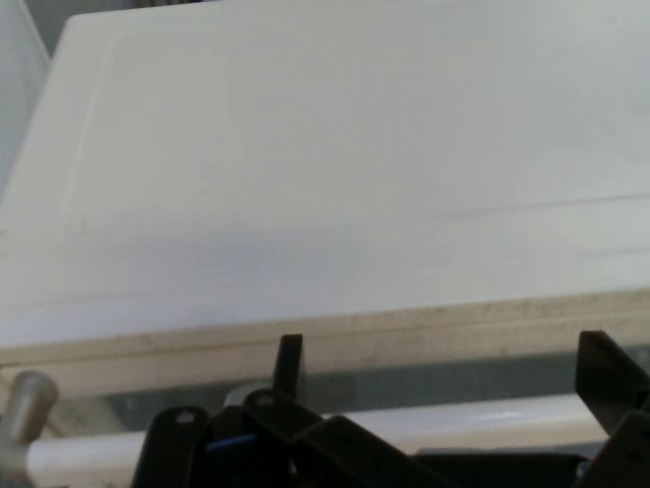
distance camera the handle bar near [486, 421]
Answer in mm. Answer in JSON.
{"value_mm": 244}
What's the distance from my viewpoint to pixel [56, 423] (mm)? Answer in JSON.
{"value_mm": 314}
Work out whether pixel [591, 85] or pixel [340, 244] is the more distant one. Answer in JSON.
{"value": "pixel [591, 85]"}
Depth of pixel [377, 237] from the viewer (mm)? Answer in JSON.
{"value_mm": 320}
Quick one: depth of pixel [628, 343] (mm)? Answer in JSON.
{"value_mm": 309}
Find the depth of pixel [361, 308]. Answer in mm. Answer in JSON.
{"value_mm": 291}
